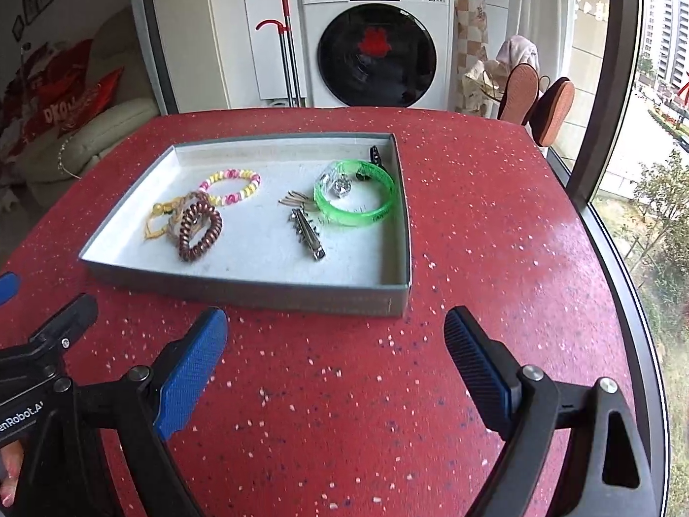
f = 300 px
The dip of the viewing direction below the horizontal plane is 49 degrees.
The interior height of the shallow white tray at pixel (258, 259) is 32 mm.
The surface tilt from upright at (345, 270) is 89 degrees.
